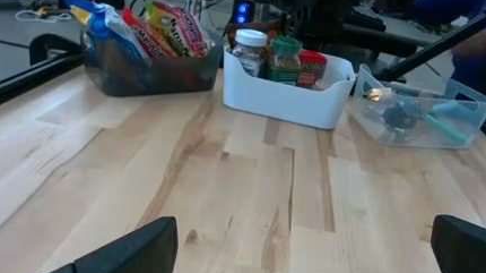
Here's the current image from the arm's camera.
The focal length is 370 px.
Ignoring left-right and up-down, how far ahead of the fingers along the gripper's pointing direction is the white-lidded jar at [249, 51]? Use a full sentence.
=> The remaining forward travel before the fingers are even with the white-lidded jar at [249, 51] is 44.4 cm.
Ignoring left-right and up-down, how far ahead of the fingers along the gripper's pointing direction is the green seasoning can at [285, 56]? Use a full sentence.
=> The remaining forward travel before the fingers are even with the green seasoning can at [285, 56] is 44.3 cm.
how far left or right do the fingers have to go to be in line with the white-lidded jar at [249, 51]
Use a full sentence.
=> The horizontal offset in the image from the tool tip to the white-lidded jar at [249, 51] is 4.6 cm to the left.
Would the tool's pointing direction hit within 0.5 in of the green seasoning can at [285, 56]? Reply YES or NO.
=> NO
